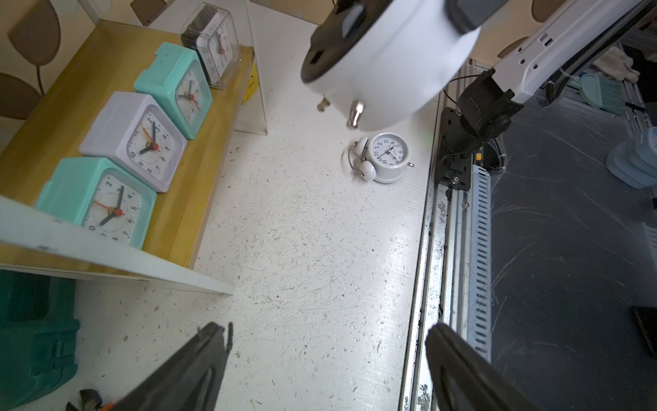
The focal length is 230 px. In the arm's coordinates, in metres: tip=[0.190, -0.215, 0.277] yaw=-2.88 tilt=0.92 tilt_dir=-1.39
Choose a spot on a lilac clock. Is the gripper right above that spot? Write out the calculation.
Lilac clock: pixel (139, 139)
Where the gripper would land: (309, 326)
Offset right in the picture ≈ -0.146 m
Offset up in the picture ≈ 0.130 m
Picture right, in the arm's axes = (cos(yaw), sin(yaw)) = (cos(-2.88), sin(-2.88)) = (-0.966, -0.259)
Picture up, in the arm's axes = (-sin(yaw), cos(yaw)) = (0.259, -0.966)
Move = offset right × picture right + offset up × picture up = -0.146 × (-0.966, -0.259) + 0.130 × (0.259, -0.966) = (0.175, -0.088) m
Goal = tip + move = (0.190, -0.215) + (0.175, -0.088) = (0.365, -0.303) m
Length of the move = √(0.175² + (-0.088)²) = 0.196 m
Lined up (within 0.02 m)? 0.196 ≥ 0.02, so no
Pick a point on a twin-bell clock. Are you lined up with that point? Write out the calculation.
Twin-bell clock: pixel (389, 153)
Where the gripper would land: (309, 326)
Offset right in the picture ≈ 0.141 m
Offset up in the picture ≈ 0.271 m
Picture right, in the arm's axes = (cos(yaw), sin(yaw)) = (cos(-2.88), sin(-2.88)) = (-0.966, -0.259)
Picture up, in the arm's axes = (-sin(yaw), cos(yaw)) = (0.259, -0.966)
Move = offset right × picture right + offset up × picture up = 0.141 × (-0.966, -0.259) + 0.271 × (0.259, -0.966) = (-0.066, -0.298) m
Goal = tip + move = (0.190, -0.215) + (-0.066, -0.298) = (0.124, -0.513) m
Length of the move = √((-0.066)² + (-0.298)²) = 0.305 m
Lined up (within 0.02 m)? 0.305 ≥ 0.02, so no
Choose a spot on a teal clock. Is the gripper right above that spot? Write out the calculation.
Teal clock: pixel (96, 202)
Where the gripper would land: (309, 326)
Offset right in the picture ≈ -0.158 m
Offset up in the picture ≈ 0.078 m
Picture right, in the arm's axes = (cos(yaw), sin(yaw)) = (cos(-2.88), sin(-2.88)) = (-0.966, -0.259)
Picture up, in the arm's axes = (-sin(yaw), cos(yaw)) = (0.259, -0.966)
Move = offset right × picture right + offset up × picture up = -0.158 × (-0.966, -0.259) + 0.078 × (0.259, -0.966) = (0.173, -0.034) m
Goal = tip + move = (0.190, -0.215) + (0.173, -0.034) = (0.363, -0.249) m
Length of the move = √(0.173² + (-0.034)²) = 0.176 m
Lined up (within 0.02 m)? 0.176 ≥ 0.02, so no
